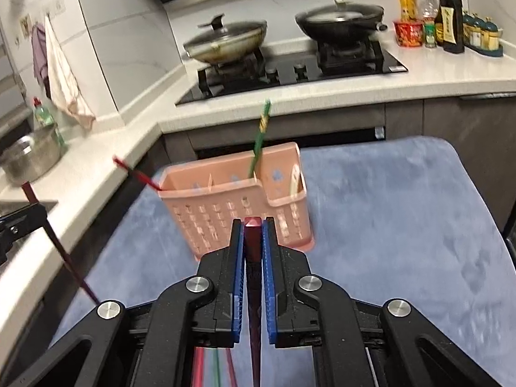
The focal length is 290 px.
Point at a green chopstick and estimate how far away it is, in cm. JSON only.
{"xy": [258, 150], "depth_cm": 37.3}
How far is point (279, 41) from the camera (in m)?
1.222
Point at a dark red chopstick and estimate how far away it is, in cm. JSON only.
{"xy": [143, 177], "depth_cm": 33.5}
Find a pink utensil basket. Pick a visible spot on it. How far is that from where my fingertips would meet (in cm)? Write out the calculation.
Where the fingertips would meet: pixel (257, 236), depth ≈ 12.9 cm
Pink utensil basket: pixel (205, 194), depth ≈ 33.9 cm
Forward = object depth - fingertip depth = 33.9 - 12.9 = 21.0 cm
Right of the fingertips ≈ -6.1 cm
Down from the fingertips ≈ 0.7 cm
Straight-line distance = sqrt(forward^2 + right^2 + down^2) = sqrt(21.0^2 + (-6.1)^2 + 0.7^2) = 21.9 cm
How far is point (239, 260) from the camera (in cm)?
9.5
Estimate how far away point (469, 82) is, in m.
0.616
